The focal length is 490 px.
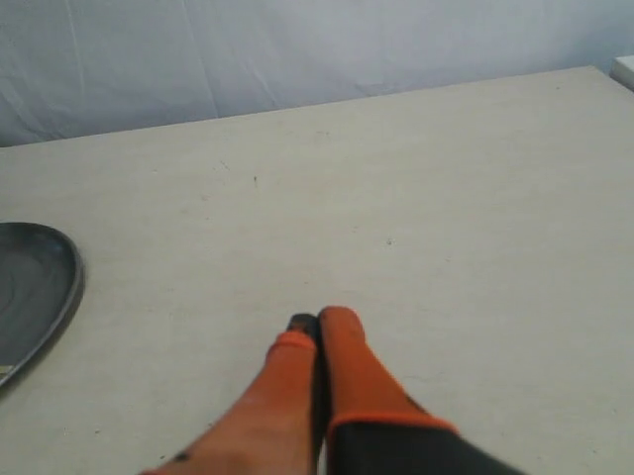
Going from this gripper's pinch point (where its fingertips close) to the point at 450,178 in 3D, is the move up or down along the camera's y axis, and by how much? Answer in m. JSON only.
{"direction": "up", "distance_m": 0.072}

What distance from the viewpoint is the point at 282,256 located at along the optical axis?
1.364 ft

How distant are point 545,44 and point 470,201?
348 millimetres

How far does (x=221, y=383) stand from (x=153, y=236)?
0.640 ft

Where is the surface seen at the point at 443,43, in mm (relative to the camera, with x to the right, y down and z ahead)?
(170, -233, 653)

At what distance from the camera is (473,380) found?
29.8cm

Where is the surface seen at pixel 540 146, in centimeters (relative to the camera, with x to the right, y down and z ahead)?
(22.9, -7.2, 50.1)

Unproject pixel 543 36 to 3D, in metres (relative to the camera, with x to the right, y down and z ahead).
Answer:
(0.301, -0.240, 0.651)

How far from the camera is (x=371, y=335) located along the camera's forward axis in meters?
0.334

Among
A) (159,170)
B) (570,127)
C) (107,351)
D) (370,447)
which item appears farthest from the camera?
(159,170)

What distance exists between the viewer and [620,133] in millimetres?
501

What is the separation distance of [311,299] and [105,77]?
0.482m

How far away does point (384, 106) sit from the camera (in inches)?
24.88

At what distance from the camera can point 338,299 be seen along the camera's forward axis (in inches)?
14.43

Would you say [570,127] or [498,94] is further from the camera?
[498,94]

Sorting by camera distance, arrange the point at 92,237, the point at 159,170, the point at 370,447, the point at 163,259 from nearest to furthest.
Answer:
the point at 370,447
the point at 163,259
the point at 92,237
the point at 159,170

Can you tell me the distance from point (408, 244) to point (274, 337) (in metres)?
0.137

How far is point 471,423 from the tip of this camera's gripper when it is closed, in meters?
0.196

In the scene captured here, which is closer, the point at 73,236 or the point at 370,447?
the point at 370,447

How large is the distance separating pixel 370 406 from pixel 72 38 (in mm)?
696

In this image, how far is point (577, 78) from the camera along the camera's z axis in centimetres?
61.8

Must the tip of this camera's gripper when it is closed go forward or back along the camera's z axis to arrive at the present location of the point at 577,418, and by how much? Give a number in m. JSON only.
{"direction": "forward", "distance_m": 0.151}

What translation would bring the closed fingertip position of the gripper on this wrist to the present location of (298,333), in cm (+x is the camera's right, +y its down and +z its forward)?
(-0.5, -0.9, -1.8)

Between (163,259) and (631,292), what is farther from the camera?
(163,259)

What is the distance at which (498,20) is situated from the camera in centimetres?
63.7

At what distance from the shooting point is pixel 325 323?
11.0 centimetres

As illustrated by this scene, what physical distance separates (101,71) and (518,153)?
537 mm
